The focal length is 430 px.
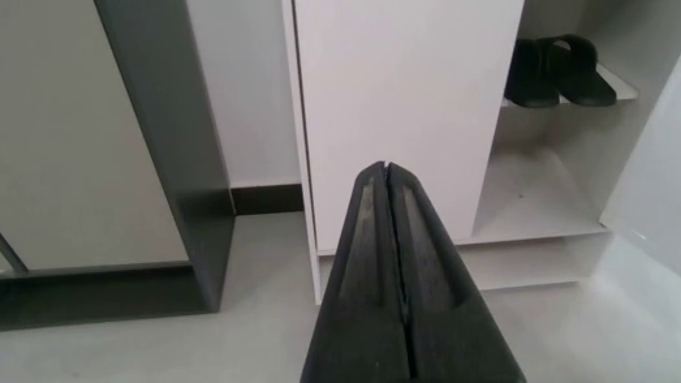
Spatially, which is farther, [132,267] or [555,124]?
[555,124]

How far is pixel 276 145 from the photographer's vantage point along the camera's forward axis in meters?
0.910

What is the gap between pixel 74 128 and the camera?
534 mm

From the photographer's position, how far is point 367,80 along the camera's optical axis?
1.766 ft

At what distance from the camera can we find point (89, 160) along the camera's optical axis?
565 mm

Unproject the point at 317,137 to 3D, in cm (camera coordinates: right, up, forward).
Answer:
(-3.2, 7.6, 59.8)

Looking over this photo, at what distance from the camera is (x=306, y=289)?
32.38 inches

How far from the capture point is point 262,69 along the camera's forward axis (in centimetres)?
80.8

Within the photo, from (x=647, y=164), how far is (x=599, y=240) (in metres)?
0.171

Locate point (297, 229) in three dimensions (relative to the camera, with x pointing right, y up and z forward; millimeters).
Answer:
(-95, -86, 953)

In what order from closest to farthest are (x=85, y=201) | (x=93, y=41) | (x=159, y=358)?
(x=93, y=41), (x=85, y=201), (x=159, y=358)

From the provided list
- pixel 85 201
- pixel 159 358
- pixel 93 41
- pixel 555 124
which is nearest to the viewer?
pixel 93 41

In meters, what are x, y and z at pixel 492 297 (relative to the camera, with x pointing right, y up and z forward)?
(0.290, -0.202, 0.799)

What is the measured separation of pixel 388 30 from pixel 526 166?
0.500m

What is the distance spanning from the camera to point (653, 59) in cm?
60.4

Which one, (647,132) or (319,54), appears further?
(647,132)

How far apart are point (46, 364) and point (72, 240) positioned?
24.2cm

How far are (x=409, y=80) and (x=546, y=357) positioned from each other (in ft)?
1.731

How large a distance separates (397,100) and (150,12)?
349mm

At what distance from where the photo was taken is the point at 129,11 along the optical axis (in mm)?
509

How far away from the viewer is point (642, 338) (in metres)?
0.723

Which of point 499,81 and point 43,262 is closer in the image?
point 499,81

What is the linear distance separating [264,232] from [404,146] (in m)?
0.461
